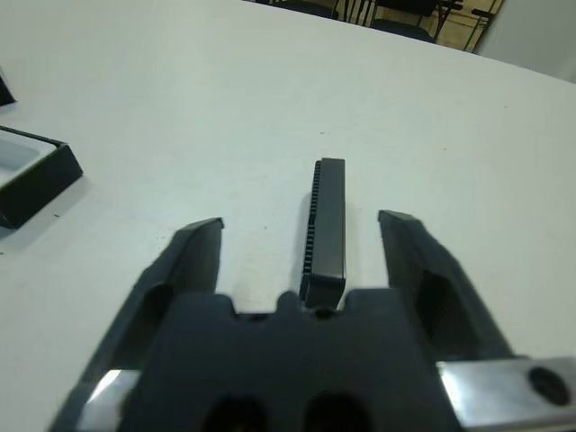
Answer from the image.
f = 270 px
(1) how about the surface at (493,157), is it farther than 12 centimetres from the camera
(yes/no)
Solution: yes
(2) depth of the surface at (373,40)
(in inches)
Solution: 17.4 inches or so.
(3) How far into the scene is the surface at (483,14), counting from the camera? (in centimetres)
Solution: 215.8 centimetres.
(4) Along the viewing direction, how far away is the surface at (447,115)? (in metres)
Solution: 0.286 metres, roughly.
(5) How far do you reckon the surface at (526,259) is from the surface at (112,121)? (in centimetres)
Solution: I get 30.3 centimetres.
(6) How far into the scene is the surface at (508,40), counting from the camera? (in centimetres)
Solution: Close to 200.8 centimetres.
